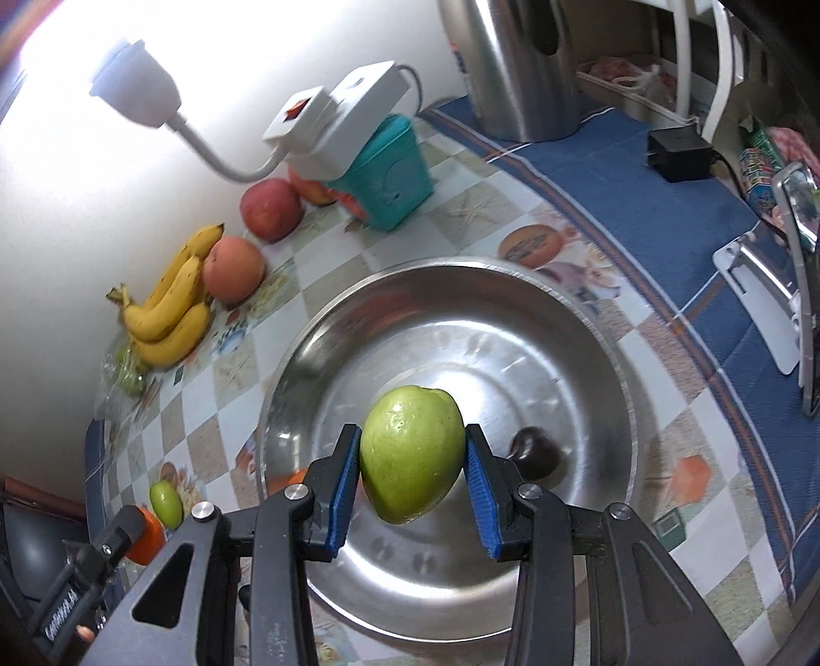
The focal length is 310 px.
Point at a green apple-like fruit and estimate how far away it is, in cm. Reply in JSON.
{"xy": [411, 452], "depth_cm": 9.6}
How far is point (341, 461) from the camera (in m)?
0.091
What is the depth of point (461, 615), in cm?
12.8
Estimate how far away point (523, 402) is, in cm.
17.6
